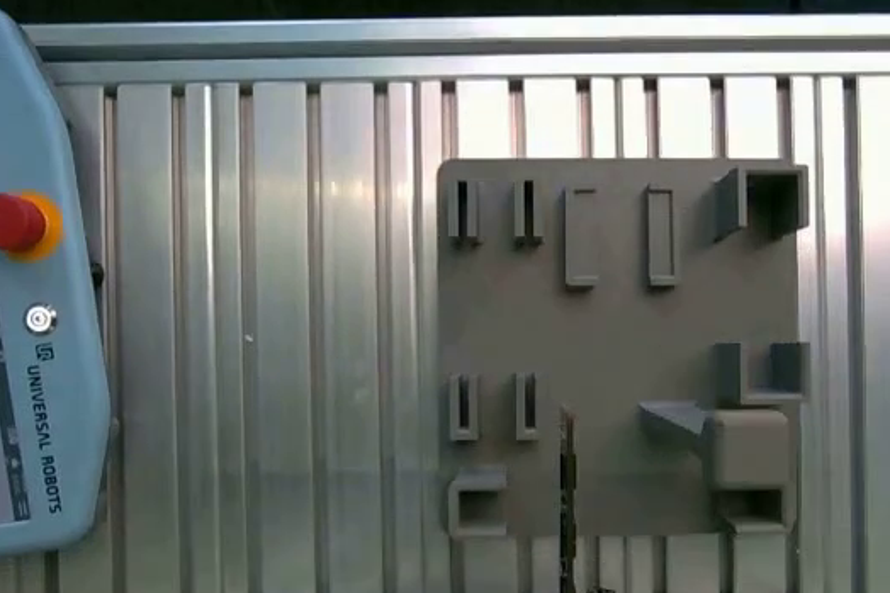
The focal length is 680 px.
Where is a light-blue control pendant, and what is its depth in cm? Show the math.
Position in the image: (24, 364)
Endpoints: (45, 79), (45, 549)
Span in pixels = 549 - 79 = 470 px
Actual span ~ 25.1 cm
Distance = focal length * actual span / span in pixels = 680 * 25.1 / 470 = 36.3 cm
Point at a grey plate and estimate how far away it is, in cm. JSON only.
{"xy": [627, 347], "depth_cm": 38.7}
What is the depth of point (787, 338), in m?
0.387
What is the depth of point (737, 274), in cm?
38.7
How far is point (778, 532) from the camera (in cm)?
35.3
